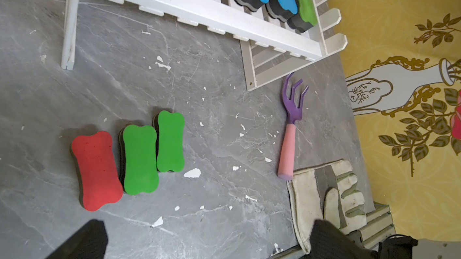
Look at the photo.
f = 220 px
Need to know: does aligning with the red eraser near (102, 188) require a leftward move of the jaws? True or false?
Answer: true
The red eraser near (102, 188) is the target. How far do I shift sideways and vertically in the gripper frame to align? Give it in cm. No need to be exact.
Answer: left 10 cm; down 8 cm
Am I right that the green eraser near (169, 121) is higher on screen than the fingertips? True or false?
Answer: true
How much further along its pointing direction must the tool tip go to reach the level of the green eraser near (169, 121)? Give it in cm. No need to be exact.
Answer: 18 cm
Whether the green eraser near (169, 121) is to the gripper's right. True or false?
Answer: false
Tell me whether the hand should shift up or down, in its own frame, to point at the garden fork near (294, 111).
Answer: down
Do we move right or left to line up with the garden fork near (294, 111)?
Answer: right
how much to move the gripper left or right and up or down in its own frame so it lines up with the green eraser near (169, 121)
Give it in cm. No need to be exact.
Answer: left 4 cm; down 5 cm
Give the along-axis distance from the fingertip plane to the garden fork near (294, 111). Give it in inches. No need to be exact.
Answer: 13 in
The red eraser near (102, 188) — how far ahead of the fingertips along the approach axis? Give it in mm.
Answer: 100 mm
